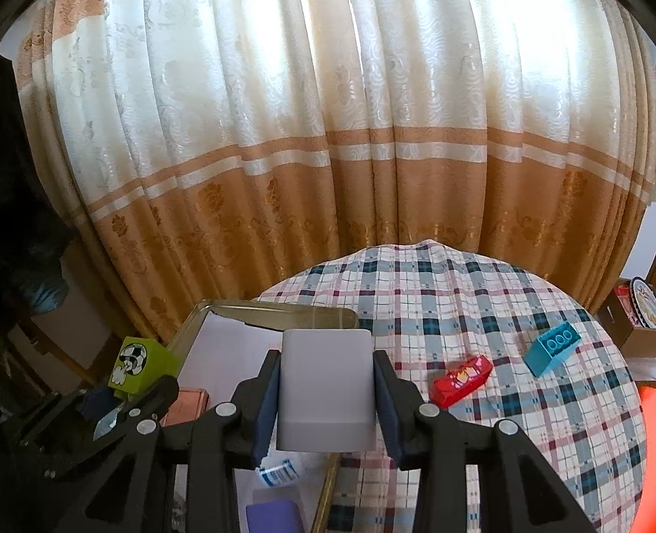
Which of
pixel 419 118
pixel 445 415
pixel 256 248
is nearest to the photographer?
pixel 445 415

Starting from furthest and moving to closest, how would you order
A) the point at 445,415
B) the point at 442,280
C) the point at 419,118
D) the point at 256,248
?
the point at 256,248, the point at 419,118, the point at 442,280, the point at 445,415

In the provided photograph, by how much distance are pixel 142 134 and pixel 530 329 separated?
2.897 ft

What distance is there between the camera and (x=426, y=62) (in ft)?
1.224

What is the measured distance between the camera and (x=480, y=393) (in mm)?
222

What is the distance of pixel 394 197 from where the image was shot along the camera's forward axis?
1.786 ft

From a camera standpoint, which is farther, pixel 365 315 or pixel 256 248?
pixel 256 248

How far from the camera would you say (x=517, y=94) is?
1.174 feet

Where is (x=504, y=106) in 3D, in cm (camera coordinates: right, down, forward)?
(34.5, -32.3, 38.7)

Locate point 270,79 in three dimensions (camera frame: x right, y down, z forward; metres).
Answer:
(-0.116, -0.390, 0.460)

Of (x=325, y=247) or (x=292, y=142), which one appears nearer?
(x=292, y=142)

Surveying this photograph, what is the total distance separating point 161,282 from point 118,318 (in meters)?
0.479

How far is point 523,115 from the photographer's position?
14.89 inches

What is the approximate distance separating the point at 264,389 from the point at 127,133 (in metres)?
0.762

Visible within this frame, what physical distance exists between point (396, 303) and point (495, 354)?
0.140 meters

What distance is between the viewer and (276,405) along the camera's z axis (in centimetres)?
9.3

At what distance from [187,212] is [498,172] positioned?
0.735 m

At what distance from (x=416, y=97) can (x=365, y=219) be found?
28.6cm

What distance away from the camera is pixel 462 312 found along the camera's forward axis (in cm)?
30.4

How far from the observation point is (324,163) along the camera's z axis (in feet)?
1.722

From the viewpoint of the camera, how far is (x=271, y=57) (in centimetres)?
42.1

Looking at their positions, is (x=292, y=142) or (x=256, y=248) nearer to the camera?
(x=292, y=142)

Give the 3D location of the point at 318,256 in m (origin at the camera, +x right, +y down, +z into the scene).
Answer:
(-0.023, -0.024, 0.688)
